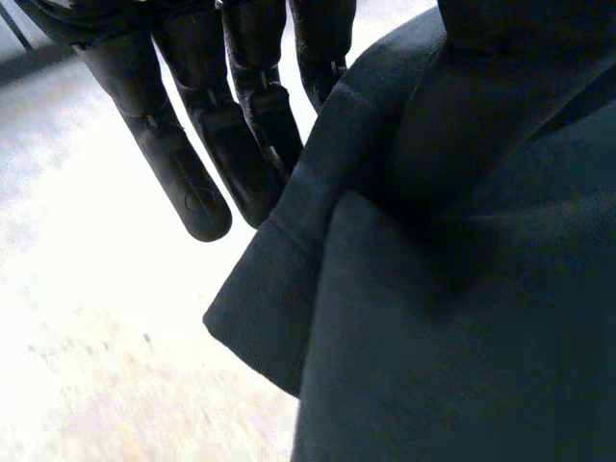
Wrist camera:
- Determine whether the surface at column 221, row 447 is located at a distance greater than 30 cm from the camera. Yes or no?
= yes
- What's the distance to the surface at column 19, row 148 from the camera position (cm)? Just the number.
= 91.6
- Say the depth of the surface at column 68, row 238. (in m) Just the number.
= 0.709
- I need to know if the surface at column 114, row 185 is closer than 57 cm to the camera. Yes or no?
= no
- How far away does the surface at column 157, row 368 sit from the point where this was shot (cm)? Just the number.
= 53.1
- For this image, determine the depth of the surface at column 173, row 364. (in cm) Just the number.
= 53.1
